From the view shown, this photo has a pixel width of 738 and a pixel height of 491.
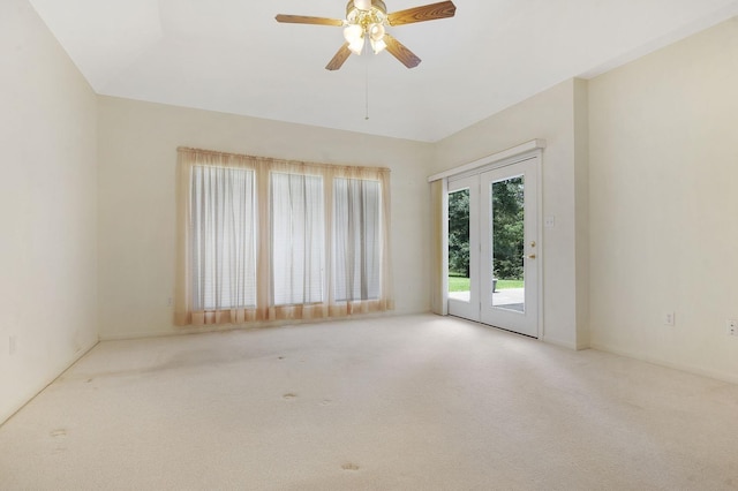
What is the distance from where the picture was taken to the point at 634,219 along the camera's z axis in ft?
10.8

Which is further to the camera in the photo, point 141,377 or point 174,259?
point 174,259

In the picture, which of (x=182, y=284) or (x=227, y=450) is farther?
(x=182, y=284)

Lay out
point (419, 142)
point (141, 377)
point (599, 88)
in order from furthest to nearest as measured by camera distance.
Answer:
point (419, 142), point (599, 88), point (141, 377)

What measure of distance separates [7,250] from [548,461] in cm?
335

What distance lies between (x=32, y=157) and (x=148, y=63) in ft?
5.62

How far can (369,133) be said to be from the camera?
17.3 ft

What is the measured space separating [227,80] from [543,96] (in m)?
3.54

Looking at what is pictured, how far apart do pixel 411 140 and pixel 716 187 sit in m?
3.68

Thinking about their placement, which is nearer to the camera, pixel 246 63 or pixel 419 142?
pixel 246 63

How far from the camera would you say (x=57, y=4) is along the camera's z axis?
103 inches

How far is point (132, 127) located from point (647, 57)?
5332 millimetres

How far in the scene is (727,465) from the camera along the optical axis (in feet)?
5.41

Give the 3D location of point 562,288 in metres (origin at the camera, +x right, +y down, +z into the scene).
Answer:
(2.01, 0.45, 3.66)

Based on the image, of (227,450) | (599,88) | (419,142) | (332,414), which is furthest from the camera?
(419,142)

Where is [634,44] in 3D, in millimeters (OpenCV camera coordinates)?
(2319, -1756, 3066)

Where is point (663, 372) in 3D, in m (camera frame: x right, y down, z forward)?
(2.42, 1.05, 2.89)

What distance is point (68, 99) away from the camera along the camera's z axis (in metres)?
3.15

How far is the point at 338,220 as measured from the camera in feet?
16.4

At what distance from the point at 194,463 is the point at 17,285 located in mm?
1808

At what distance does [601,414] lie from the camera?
7.09 ft

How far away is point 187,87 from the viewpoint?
400cm

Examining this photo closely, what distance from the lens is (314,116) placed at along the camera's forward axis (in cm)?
475
